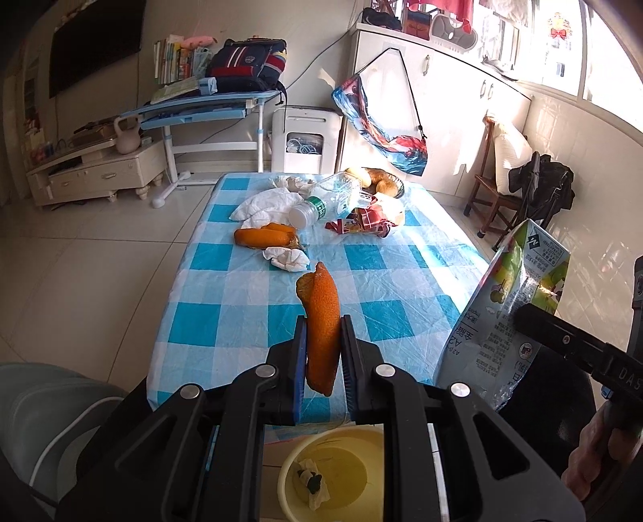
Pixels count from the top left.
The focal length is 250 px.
Prompt: distance camera the plastic bottle at (326,201)
(in inches) No need to be exact. Just the number.
Response: 15

Prompt: Identify whichever of the carton at (506,320) and the red wrapper at (362,223) lies farther from the camera.
Response: red wrapper

Prompt: Could you estimate how far point (271,209) is from the camera? (in inches) No need to be exact. Just the number.
Response: 15

Prompt: The checked table at (257,289) or the wooden chair at (494,189), farther from camera?
Response: wooden chair

Prompt: Let me know whether the white appliance at (306,139) is farther from the camera than 100 inches.
Response: No.

